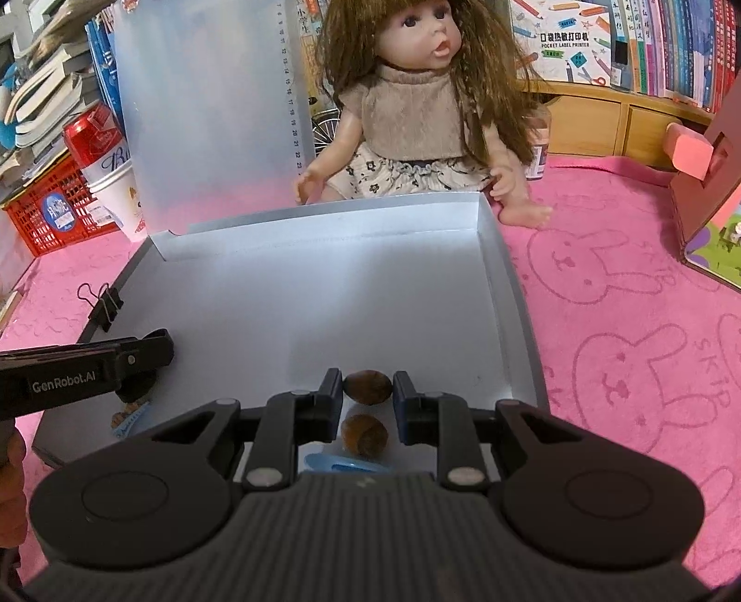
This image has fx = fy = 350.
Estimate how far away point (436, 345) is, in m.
0.186
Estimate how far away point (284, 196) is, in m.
0.305
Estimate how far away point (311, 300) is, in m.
0.223
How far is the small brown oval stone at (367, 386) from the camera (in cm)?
16.0
